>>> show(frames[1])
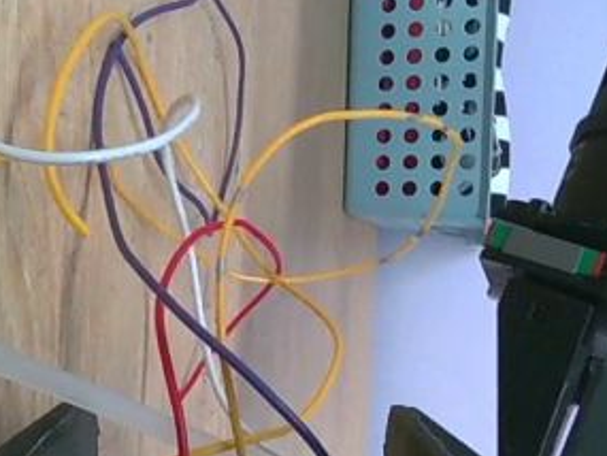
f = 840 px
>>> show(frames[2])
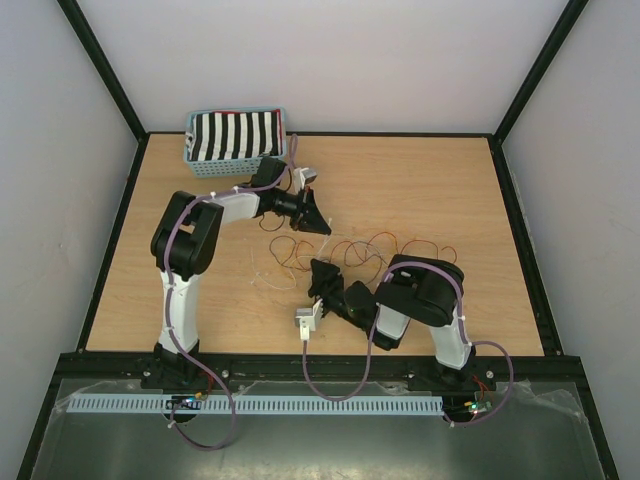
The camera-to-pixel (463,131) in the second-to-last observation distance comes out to 19.0 inches.
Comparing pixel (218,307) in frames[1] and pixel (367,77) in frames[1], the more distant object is pixel (367,77) in frames[1].
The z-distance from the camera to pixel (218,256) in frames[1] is 10.5 inches.
